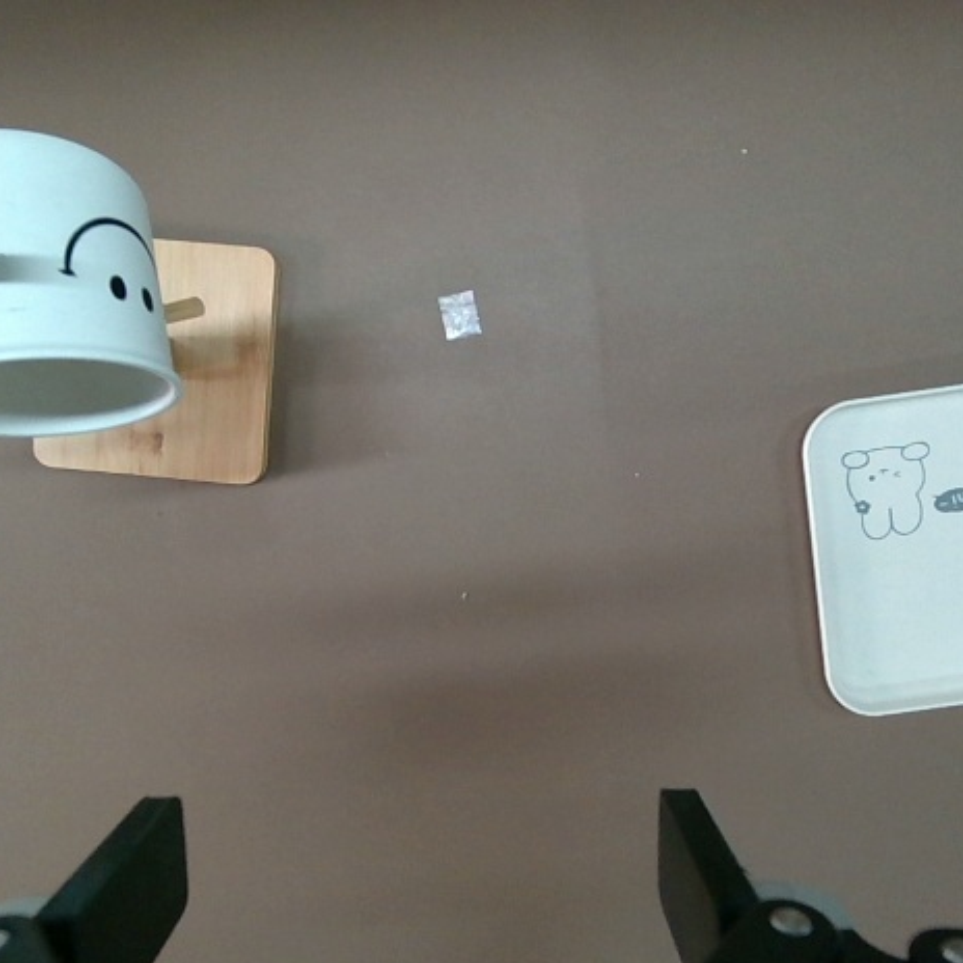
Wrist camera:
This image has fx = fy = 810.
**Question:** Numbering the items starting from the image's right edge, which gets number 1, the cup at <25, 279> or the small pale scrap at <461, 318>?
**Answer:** the small pale scrap

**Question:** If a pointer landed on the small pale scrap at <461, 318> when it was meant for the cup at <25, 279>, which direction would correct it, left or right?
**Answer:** left

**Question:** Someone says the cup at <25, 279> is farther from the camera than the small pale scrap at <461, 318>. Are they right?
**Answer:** no

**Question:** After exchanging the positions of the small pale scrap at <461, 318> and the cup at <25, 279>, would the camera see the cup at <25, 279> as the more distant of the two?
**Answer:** yes

